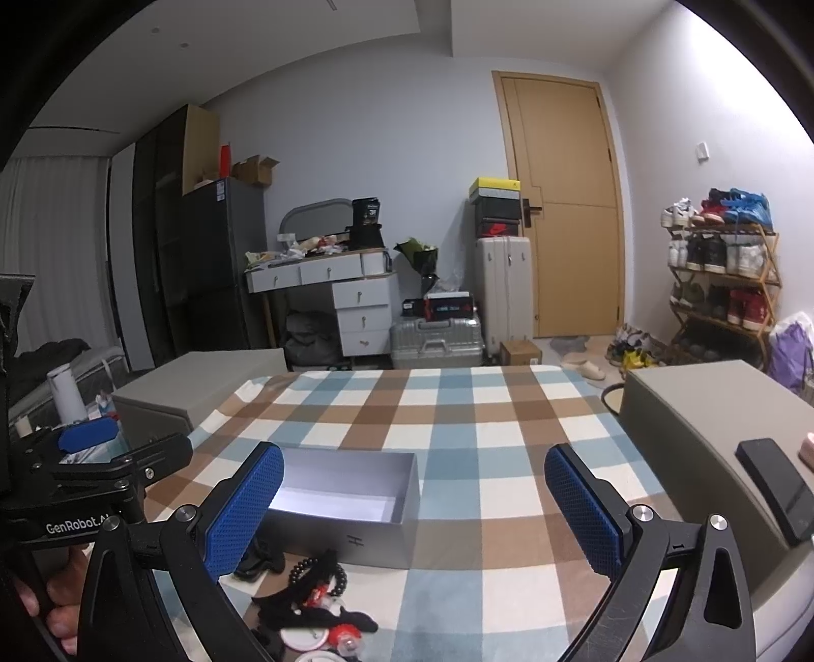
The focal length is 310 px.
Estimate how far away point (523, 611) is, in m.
0.169
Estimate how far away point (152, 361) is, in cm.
216.7
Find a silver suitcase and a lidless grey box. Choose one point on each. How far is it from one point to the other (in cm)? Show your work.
Silver suitcase: at (451, 343), depth ~ 157.4 cm
Lidless grey box: at (349, 502), depth ~ 30.9 cm
Difference in the image plane ~ 32.8 cm
Depth difference = 157.4 - 30.9 = 126.5 cm
Straight-line distance = sqrt(difference in the image plane**2 + depth difference**2) = sqrt(32.8**2 + 126.5**2) = 130.7 cm
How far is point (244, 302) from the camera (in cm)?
187.6
